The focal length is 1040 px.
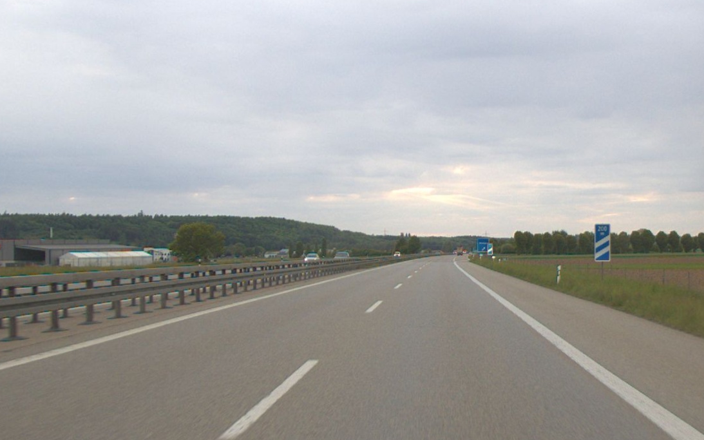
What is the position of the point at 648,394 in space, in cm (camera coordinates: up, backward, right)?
(-185, -1126, 329)

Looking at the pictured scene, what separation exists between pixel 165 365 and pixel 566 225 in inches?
1223

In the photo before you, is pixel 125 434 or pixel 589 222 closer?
pixel 125 434

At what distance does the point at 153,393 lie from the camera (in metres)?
11.5

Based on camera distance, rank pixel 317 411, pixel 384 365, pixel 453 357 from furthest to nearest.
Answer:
1. pixel 453 357
2. pixel 384 365
3. pixel 317 411

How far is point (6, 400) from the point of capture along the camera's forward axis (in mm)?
11049

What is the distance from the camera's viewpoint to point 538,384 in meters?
12.3

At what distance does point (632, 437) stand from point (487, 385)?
12.0 ft

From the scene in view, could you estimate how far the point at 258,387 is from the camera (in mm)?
11995

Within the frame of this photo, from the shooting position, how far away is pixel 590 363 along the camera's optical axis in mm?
14470

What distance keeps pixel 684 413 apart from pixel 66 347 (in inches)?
415

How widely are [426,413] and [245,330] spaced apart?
35.6 feet

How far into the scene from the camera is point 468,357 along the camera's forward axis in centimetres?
1544

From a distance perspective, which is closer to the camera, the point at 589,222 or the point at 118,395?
the point at 118,395

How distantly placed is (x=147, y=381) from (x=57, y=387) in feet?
3.52

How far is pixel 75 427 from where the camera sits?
933 cm

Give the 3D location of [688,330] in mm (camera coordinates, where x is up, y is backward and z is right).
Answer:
(-2144, -20679, 6877)

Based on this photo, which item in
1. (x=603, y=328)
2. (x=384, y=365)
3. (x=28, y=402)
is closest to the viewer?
(x=28, y=402)

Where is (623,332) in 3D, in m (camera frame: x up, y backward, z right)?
(-2.12, -20.13, 5.36)

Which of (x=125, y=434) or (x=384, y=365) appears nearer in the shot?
(x=125, y=434)

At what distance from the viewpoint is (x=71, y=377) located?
13121 mm

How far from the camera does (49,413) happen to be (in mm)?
10128

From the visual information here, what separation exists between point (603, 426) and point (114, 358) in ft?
27.5
